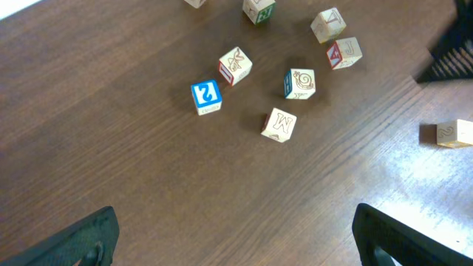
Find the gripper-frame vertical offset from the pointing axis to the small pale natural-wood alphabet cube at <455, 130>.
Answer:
You'd move 62 millimeters down.
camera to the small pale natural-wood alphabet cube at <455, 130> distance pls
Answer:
It's roughly 313 millimeters from the lens.
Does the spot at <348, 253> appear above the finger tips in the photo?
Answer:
No.
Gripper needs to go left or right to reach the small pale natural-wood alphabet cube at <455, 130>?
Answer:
That's right.
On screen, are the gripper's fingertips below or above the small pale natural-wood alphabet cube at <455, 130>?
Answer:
The gripper's fingertips appear below the small pale natural-wood alphabet cube at <455, 130> in the picture.
